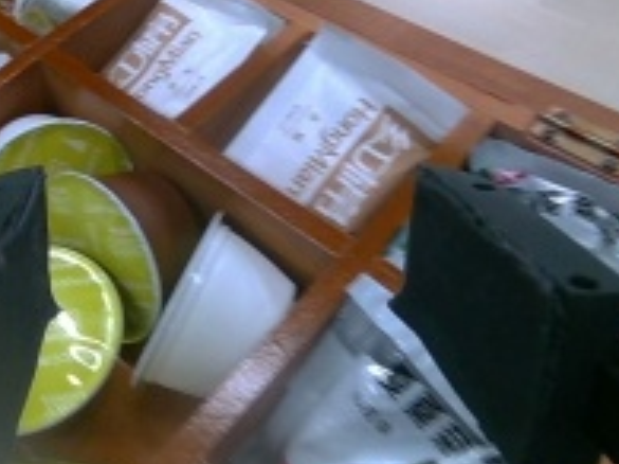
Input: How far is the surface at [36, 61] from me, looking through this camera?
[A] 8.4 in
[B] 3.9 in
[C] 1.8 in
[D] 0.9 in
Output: [A] 8.4 in
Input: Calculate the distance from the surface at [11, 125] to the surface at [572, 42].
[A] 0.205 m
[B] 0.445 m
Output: [A] 0.205 m
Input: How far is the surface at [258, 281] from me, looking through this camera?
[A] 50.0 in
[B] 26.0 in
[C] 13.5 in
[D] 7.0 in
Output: [D] 7.0 in
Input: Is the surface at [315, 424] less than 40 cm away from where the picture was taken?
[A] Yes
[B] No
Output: [A] Yes
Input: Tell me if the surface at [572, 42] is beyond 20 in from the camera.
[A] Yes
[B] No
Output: [B] No
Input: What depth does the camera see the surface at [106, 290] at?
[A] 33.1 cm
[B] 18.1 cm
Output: [B] 18.1 cm
